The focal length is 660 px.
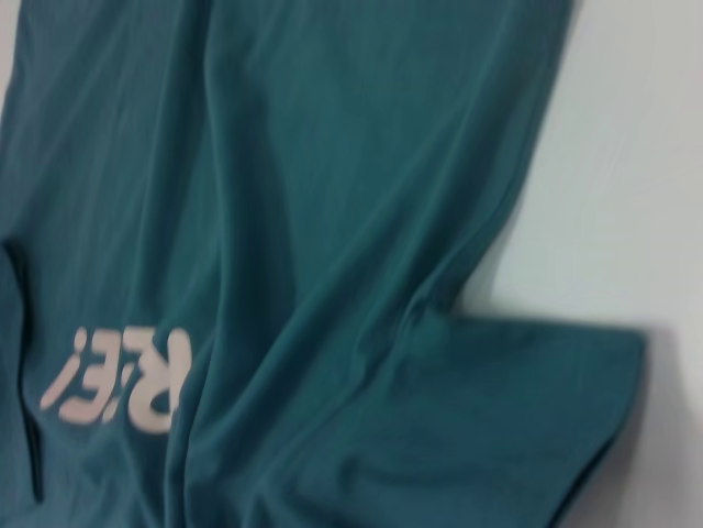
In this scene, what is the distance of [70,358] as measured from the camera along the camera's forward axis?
0.425m

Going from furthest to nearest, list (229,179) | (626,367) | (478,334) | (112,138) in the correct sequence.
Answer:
1. (112,138)
2. (229,179)
3. (478,334)
4. (626,367)

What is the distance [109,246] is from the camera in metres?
0.420

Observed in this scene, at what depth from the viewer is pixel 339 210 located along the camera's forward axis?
11.58 inches

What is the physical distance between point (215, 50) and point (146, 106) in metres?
0.075

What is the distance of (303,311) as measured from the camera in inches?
11.37

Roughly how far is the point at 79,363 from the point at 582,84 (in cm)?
33.4

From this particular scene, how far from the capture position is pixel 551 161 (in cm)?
24.2

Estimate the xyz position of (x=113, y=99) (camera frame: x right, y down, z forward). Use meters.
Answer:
(-0.162, -0.111, 0.446)

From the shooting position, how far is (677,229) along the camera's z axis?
0.210 meters

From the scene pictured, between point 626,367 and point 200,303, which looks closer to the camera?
point 626,367

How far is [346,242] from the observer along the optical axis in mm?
287

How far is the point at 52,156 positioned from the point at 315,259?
286 mm

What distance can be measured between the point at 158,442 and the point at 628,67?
276 mm

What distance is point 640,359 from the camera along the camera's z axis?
205mm

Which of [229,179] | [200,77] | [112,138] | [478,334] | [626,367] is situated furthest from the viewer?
[112,138]

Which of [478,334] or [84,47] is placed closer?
[478,334]

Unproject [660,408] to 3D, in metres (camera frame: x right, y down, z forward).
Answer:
(0.092, 0.043, 0.204)

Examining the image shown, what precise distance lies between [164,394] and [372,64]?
197 millimetres

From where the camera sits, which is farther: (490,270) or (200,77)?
(200,77)

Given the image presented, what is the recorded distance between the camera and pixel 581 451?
0.210 meters

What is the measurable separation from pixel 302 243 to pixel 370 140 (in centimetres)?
5.6

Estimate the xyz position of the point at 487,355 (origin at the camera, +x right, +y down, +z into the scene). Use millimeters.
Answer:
(46, 32, 239)
